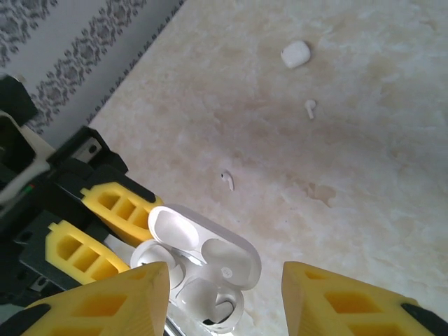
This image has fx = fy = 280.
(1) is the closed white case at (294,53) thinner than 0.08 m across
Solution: Yep.
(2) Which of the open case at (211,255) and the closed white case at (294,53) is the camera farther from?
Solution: The closed white case.
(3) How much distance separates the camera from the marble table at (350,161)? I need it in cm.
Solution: 38.9 cm.
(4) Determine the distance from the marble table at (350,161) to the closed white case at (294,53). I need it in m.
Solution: 0.210 m.
